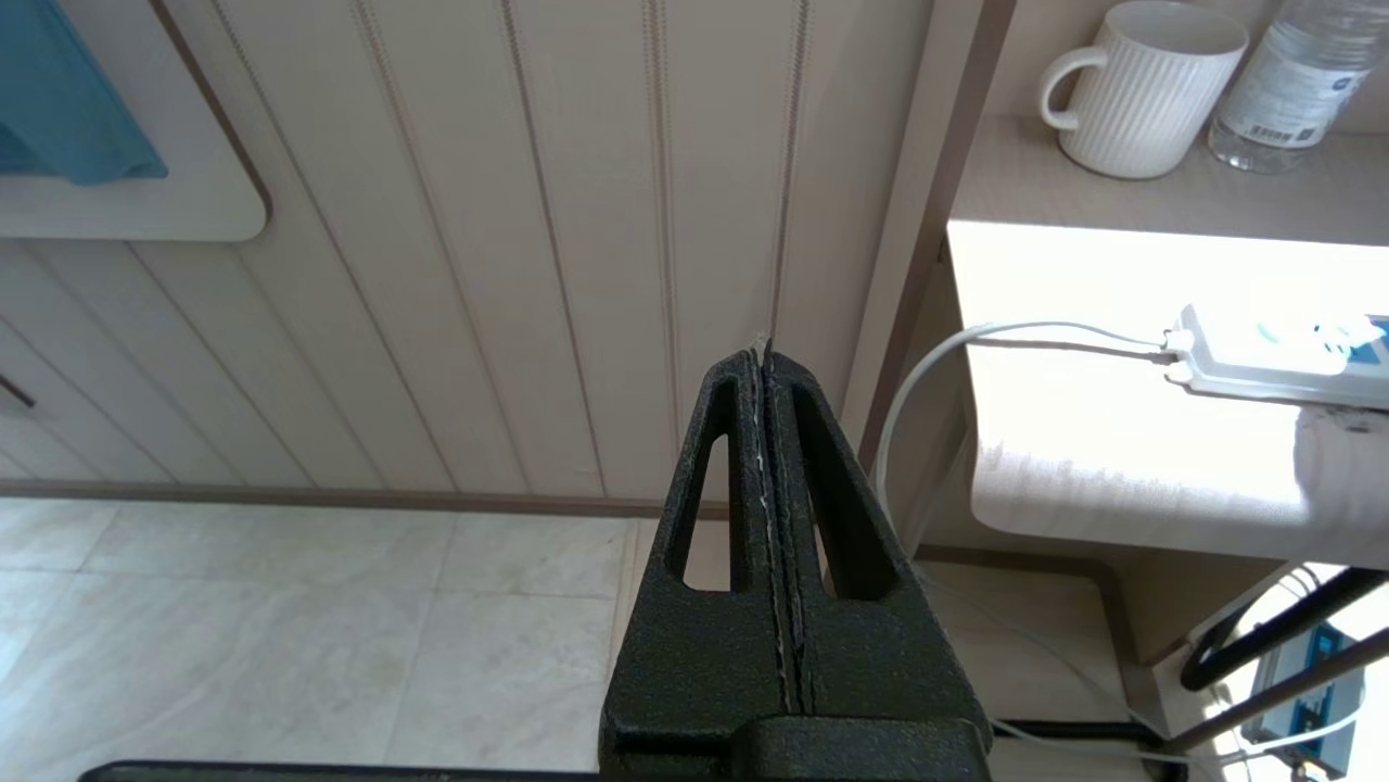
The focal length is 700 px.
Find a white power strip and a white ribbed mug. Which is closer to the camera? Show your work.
White power strip: pixel (1309, 356), depth ≈ 34.8 cm
White ribbed mug: pixel (1159, 61), depth ≈ 42.5 cm
Depths: 34.8 < 42.5
Closer: white power strip
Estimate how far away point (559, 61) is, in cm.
55.3
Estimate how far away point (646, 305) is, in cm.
74.9
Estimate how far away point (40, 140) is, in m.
0.578
